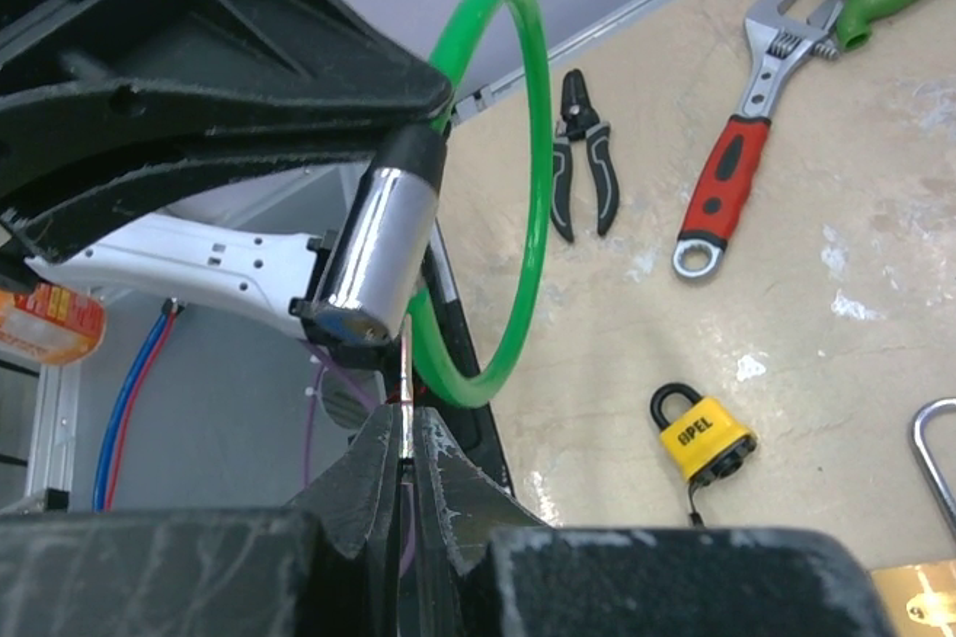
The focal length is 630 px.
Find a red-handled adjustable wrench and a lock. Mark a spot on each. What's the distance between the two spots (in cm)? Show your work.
Red-handled adjustable wrench: at (785, 39), depth ~ 47.3 cm
Lock: at (707, 439), depth ~ 38.1 cm
Gap in the image plane ~ 30.1 cm
Depth gap = 47.3 - 38.1 = 9.2 cm
Straight-line distance = sqrt(gap in the image plane**2 + depth gap**2) = sqrt(30.1**2 + 9.2**2) = 31.5 cm
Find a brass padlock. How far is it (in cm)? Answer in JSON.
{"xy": [952, 599], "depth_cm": 30.9}
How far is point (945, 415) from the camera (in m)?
0.350
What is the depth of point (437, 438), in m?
0.116
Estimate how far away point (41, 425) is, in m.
0.785
